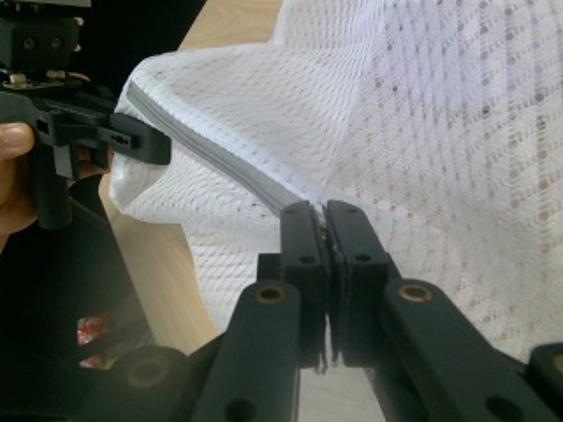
Could you estimate how far the spot at pixel [291, 313] is from the camera?
approx. 0.064 metres
How far away does the spot at pixel [526, 113] sit from the point where this was shot?
approx. 0.123 metres
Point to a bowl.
I don't see any bowl in this image.
Camera distance of the zipper located at [213, 148]?
approx. 0.158 metres
